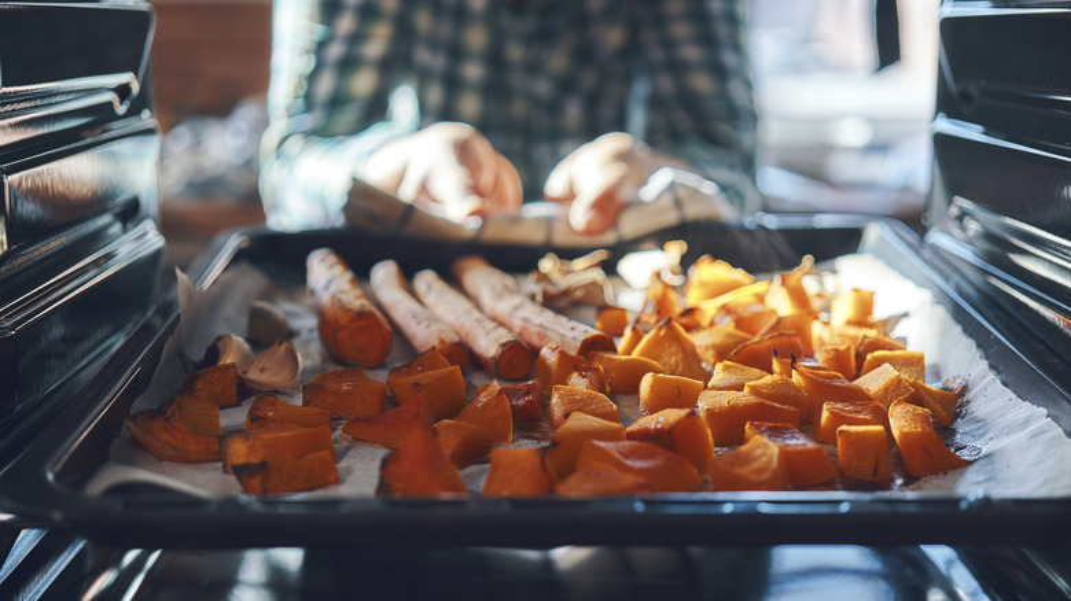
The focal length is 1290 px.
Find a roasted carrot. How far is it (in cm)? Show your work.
Location: (525, 310)
Edge pixels: (452, 266), (615, 350)
Size in the image = sqrt((615 - 452)^2 + (350 - 266)^2) = 183 px
True size: about 9.5 cm
Depth = focal length * true size / size in the image = 1290 * 9.5 / 183 = 67.0 cm
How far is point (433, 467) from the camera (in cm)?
48.3
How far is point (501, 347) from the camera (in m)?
0.619
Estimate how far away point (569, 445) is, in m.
0.511
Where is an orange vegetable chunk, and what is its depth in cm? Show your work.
Location: (643, 464)
Edge pixels: (581, 446), (702, 480)
Size in the image = sqrt((702 - 581)^2 + (480 - 446)^2) = 126 px
True size: about 4.8 cm
Depth = focal length * true size / size in the image = 1290 * 4.8 / 126 = 49.1 cm
